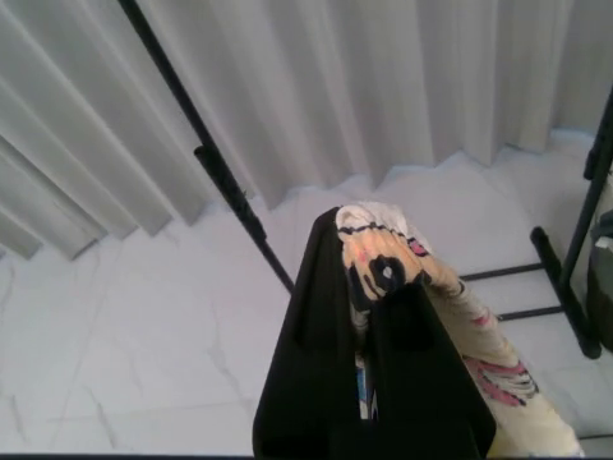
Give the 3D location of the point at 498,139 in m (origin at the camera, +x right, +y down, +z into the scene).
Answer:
(0.666, -0.311, 1.418)

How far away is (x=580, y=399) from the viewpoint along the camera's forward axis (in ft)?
3.207

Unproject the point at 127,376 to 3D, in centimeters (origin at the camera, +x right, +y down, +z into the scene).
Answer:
(-59.9, 49.0, 138.0)

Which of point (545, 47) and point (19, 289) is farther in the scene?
point (19, 289)

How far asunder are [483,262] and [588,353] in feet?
1.194

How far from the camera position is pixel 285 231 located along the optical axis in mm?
1575

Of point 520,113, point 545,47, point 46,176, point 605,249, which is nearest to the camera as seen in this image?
point 605,249

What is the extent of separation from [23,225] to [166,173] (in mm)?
659

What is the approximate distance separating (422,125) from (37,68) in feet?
4.003

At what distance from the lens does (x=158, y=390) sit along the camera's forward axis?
1.311 meters

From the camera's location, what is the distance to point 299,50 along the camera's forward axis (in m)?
1.228

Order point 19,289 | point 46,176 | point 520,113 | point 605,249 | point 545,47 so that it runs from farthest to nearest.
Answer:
point 19,289
point 46,176
point 520,113
point 545,47
point 605,249

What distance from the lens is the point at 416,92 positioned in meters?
1.319

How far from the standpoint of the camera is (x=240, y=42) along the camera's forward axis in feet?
3.984

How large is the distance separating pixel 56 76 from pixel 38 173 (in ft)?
1.509

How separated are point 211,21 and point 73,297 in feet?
3.979

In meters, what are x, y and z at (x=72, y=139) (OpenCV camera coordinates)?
(-0.794, -0.305, 1.406)

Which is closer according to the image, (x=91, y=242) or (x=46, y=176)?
(x=46, y=176)

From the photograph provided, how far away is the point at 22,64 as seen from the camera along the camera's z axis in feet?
3.991

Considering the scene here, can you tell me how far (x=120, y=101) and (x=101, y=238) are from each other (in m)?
0.742

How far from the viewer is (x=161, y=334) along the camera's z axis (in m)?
1.449

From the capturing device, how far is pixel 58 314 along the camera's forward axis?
5.392ft

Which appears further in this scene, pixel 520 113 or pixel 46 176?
pixel 46 176
